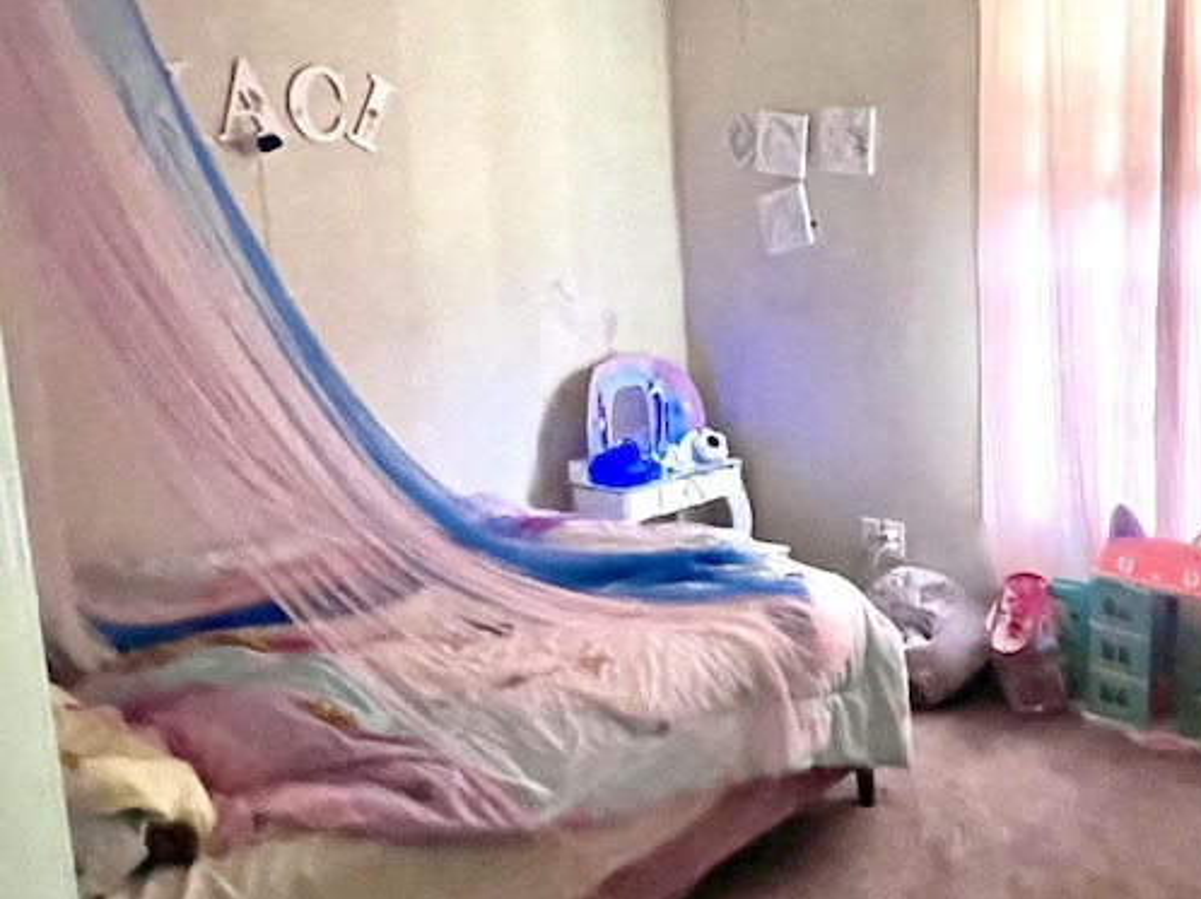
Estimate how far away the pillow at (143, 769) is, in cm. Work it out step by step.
Edges: (51, 686), (201, 847)
Physical size ≈ 33.7 cm
Size in the image = √((201 − 51)² + (847 − 686)²) = 220 px
Focal length ≈ 1240 px
Distance = focal length × physical size / size in the image = 1240 × 33.7 / 220 = 189.9 cm
